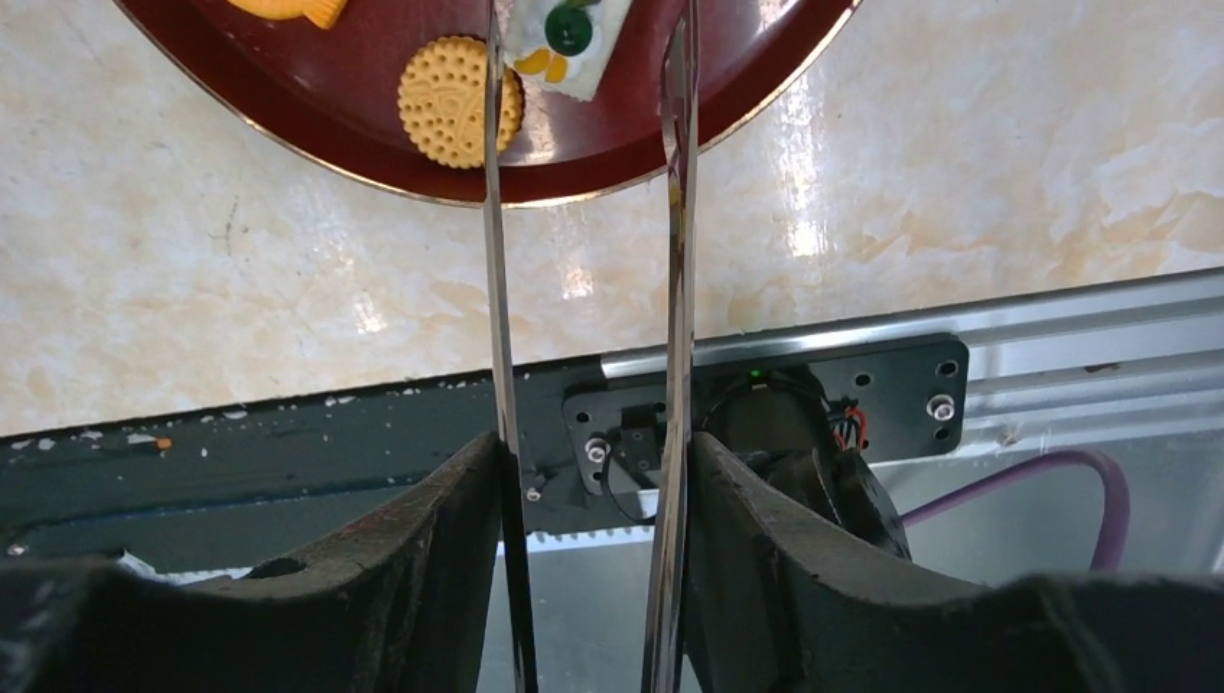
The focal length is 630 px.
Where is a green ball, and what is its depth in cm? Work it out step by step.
Location: (563, 32)
Edges: (544, 30), (592, 30)
Size in the image = 592 − 544 = 48 px
Actual size ≈ 1.5 cm
Depth = focal length × actual size ÷ size in the image = 630 × 1.5 ÷ 48 = 19.7 cm
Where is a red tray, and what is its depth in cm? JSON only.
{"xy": [303, 78], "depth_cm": 24.9}
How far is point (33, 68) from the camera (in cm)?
25.7
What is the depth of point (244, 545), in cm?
39.3
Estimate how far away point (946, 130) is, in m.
0.254
